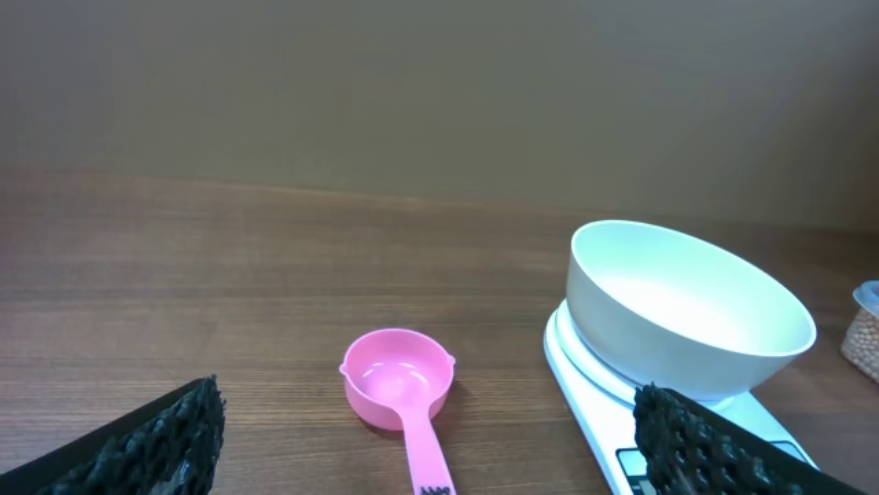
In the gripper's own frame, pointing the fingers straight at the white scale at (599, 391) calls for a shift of 0.11 metres right and 0.16 metres down.
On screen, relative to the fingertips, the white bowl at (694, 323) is higher.
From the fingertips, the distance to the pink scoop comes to 0.25 metres.
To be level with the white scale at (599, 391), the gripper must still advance 0.17 metres.
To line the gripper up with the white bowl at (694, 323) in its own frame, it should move 0.22 metres right and 0.15 metres down.
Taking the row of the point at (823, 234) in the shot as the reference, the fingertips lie below it.
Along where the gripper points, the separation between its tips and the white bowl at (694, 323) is 0.24 metres.
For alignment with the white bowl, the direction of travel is right.
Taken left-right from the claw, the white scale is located 0.11 metres right.
